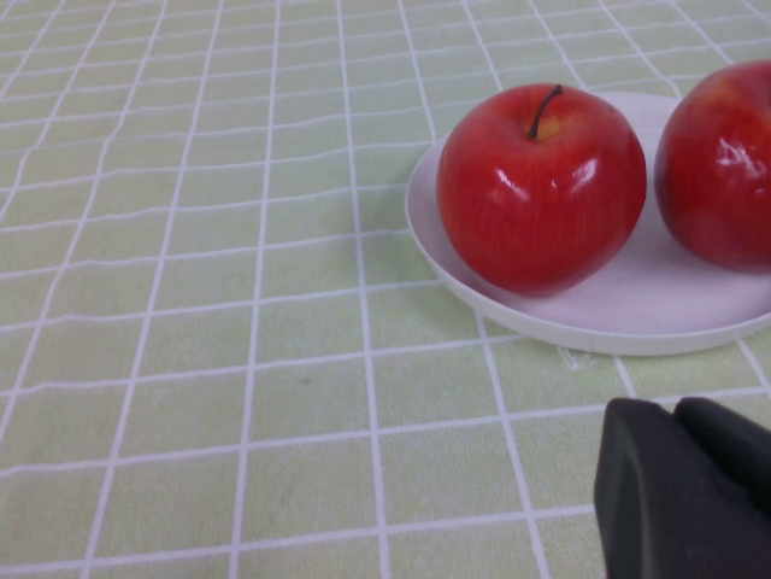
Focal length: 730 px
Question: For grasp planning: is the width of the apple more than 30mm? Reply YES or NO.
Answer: YES

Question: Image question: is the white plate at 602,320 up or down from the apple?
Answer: down

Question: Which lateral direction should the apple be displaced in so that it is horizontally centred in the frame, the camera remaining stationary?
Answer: left

